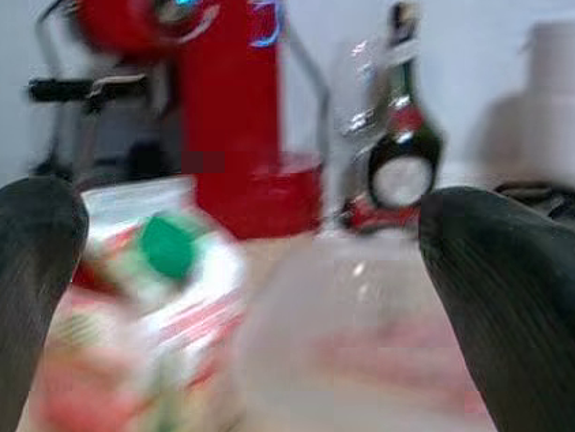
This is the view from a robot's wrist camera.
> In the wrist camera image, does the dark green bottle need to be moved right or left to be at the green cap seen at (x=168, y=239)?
Left
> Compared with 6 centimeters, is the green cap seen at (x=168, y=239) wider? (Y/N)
N
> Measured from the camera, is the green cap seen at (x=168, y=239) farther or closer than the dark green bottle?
Closer
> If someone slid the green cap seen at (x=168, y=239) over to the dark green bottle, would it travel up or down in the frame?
Up
